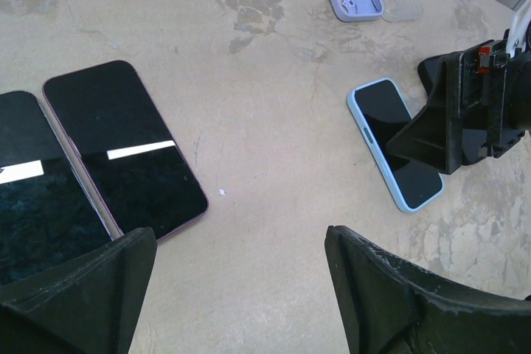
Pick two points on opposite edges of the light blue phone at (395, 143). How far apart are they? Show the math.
Actual size ~ 15.0 cm
Edge pixels: (366, 85), (425, 204)
Size in the image = sqrt((425 - 366)**2 + (204 - 85)**2) = 133 px
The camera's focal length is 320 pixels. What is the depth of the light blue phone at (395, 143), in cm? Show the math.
Depth = focal length * actual size / size in the image = 320 * 15.0 / 133 = 36.1 cm
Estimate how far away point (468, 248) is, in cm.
38.3
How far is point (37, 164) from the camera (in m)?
0.22
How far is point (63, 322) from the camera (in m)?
0.08
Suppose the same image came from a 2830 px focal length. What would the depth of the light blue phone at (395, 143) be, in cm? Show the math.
Depth = focal length * actual size / size in the image = 2830 * 15.0 / 133 = 319.2 cm
